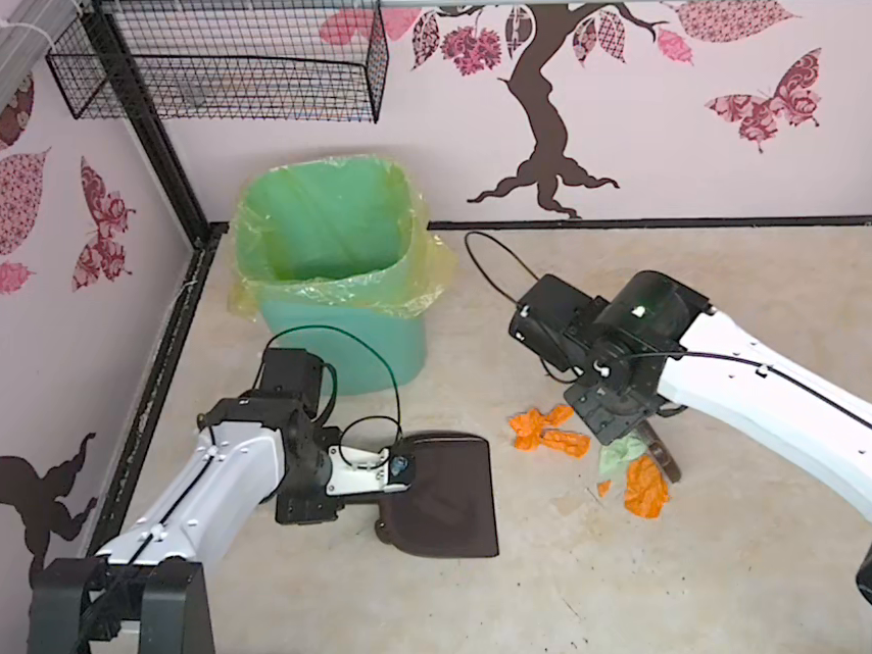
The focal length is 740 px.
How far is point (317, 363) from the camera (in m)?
0.757
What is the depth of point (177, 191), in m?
1.164
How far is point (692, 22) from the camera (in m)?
1.019
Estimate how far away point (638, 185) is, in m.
1.225
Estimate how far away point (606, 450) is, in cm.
95.7
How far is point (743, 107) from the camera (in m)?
1.127
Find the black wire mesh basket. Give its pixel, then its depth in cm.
(224, 42), 96.4 cm
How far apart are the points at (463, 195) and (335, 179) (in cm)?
32.5
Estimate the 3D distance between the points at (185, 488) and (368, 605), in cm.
40.1
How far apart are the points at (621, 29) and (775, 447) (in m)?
0.693
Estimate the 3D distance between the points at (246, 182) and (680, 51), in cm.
62.0
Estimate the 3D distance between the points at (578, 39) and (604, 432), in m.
0.593
